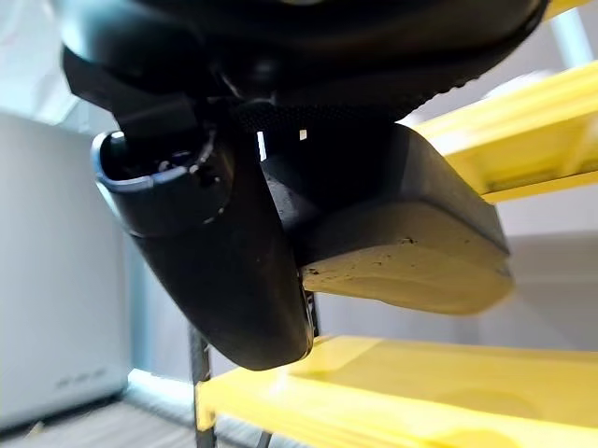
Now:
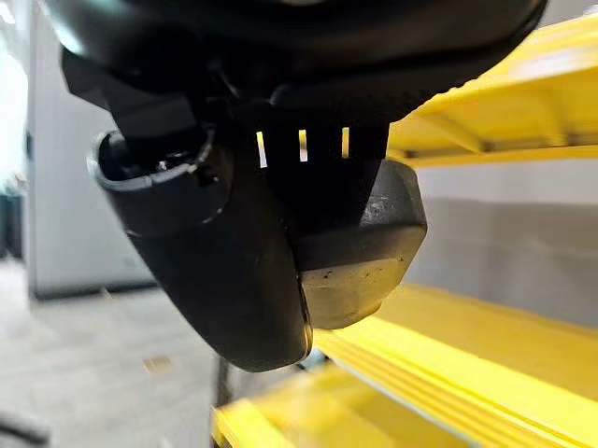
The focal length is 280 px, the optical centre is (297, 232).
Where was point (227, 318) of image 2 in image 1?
on the gripper
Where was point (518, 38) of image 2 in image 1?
on the gripper
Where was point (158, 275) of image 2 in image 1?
on the gripper
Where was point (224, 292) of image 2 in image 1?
on the gripper
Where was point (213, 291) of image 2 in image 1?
on the gripper
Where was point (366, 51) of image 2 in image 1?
on the gripper
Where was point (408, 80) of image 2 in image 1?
on the gripper
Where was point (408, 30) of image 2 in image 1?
on the gripper
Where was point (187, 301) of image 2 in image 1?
on the gripper
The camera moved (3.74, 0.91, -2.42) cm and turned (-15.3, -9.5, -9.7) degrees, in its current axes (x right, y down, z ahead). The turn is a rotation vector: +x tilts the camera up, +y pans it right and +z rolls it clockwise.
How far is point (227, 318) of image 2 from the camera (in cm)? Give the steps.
In image 1: it moves with the camera, so can't triangulate
Depth ≈ 7.5 cm
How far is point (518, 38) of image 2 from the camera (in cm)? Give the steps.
In image 1: it moves with the camera, so can't triangulate
Depth ≈ 4.5 cm
